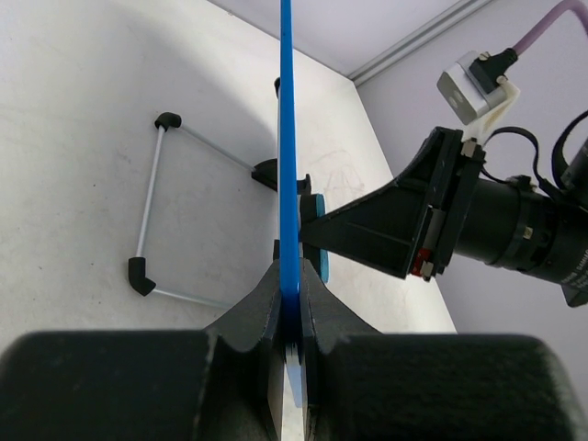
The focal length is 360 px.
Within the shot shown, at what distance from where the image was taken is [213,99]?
371 mm

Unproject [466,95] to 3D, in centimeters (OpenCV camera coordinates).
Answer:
(11.0, -8.5, 23.2)

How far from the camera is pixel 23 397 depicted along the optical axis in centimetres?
3.0

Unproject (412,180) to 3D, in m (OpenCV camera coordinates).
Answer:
(0.076, -0.030, 0.235)

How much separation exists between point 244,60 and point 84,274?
1.132 feet

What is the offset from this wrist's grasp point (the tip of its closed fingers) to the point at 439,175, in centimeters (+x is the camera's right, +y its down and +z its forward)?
(9.1, -4.9, 7.5)

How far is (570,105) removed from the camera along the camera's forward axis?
0.65 m

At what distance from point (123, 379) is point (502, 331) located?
86.6 cm

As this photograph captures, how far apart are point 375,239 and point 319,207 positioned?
4.9cm

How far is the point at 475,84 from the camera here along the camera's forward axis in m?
0.23

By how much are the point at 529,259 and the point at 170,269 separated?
0.791ft

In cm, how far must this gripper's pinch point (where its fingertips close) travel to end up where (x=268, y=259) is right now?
19.9

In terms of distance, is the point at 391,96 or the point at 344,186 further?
the point at 391,96

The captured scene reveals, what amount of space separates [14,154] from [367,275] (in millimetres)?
412

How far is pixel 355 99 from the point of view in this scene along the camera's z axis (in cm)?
77.6

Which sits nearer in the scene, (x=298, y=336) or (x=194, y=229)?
(x=298, y=336)

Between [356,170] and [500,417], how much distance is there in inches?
24.14

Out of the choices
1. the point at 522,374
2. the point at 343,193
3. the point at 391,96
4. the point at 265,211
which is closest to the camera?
the point at 522,374

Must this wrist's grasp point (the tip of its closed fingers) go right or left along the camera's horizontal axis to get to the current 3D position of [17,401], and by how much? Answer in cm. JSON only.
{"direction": "left", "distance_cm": 2.2}

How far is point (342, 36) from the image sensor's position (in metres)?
0.68

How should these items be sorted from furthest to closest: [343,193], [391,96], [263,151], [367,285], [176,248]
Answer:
[391,96] → [343,193] → [367,285] → [263,151] → [176,248]

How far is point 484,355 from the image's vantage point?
0.03m

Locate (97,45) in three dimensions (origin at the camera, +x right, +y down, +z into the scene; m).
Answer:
(-0.155, -0.142, 0.279)

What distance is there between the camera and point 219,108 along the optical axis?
14.63 inches

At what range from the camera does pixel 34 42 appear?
239 mm

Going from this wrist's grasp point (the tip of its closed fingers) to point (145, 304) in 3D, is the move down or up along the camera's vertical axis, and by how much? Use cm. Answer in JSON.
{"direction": "down", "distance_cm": 3.4}
